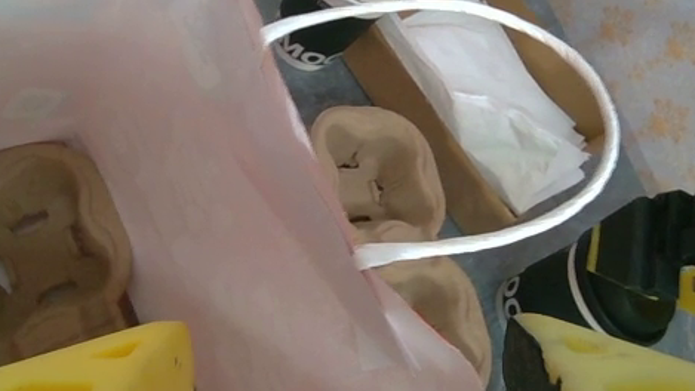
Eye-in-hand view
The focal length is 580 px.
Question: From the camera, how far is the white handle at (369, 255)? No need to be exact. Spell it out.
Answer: One hundred forty-five millimetres.

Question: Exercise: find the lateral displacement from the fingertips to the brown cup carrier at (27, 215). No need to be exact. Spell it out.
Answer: Left one hundred eighty-four millimetres.

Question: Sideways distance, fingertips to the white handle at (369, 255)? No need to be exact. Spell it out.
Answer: Right six millimetres.

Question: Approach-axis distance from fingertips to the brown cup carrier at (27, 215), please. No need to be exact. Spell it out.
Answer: Two hundred eight millimetres.

